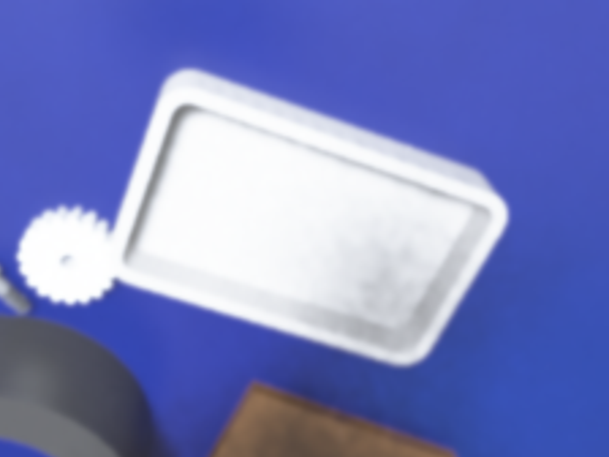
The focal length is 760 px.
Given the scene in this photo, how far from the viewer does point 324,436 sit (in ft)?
1.069

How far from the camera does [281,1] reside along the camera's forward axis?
245 mm

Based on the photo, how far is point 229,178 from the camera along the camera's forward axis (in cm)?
27.0

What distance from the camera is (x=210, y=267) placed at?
28.6cm

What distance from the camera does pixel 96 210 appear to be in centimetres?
27.4

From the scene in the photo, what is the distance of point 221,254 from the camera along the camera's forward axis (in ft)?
0.932

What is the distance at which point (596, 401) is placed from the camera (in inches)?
13.35
